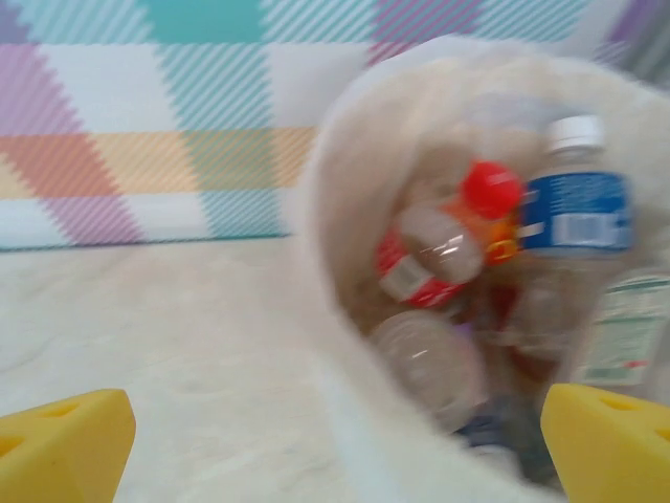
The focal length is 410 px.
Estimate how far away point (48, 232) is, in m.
0.49
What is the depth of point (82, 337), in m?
0.45
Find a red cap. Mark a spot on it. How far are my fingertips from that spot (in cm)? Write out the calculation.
Where the fingertips would meet: pixel (336, 408), depth ≈ 9.3 cm
Red cap: pixel (492, 189), depth ≈ 24.3 cm
Forward = object depth − fingertip depth = 24.3 − 9.3 = 15.0 cm
Right of the fingertips ≈ 9.5 cm
Down from the fingertips ≈ -7.3 cm
Straight-line distance = √(forward² + right² + down²) = √(15.0² + 9.5² + (-7.3)²) = 19.2 cm
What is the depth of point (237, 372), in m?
0.44
